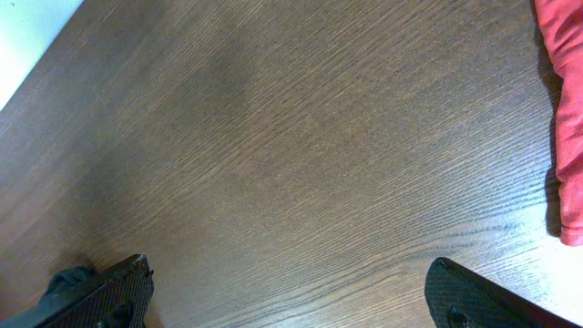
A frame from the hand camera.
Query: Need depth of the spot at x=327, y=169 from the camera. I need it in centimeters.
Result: 27.5
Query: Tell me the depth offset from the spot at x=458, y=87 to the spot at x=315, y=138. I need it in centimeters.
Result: 4.3
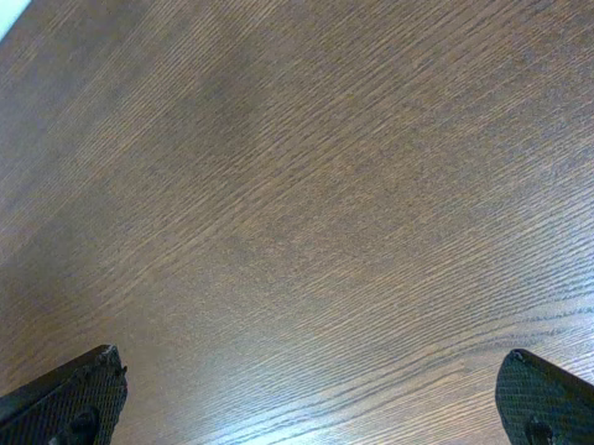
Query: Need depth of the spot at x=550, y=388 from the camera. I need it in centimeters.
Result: 7.4
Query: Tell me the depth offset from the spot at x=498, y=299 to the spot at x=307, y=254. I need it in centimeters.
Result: 4.0
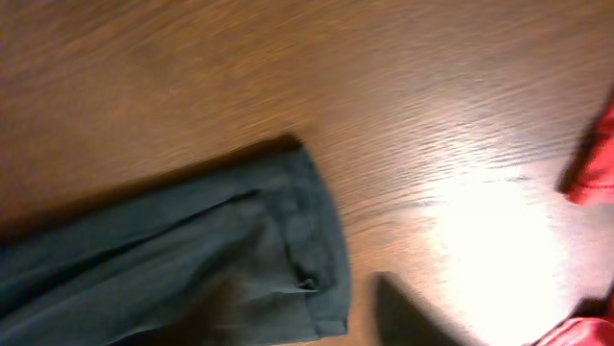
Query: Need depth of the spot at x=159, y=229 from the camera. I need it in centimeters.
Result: 22.1
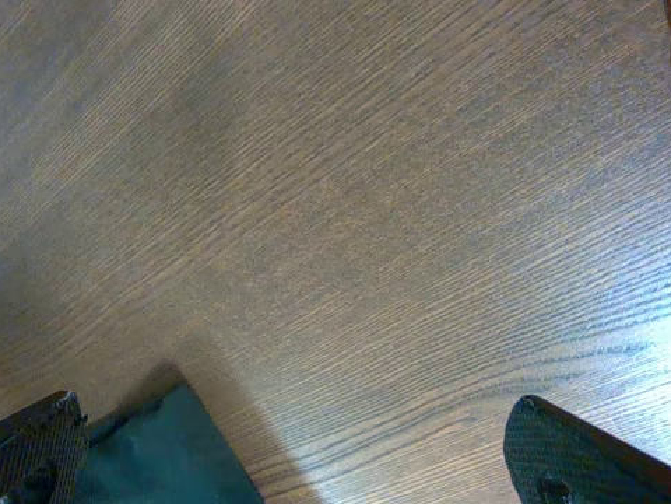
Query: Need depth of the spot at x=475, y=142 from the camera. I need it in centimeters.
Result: 25.1
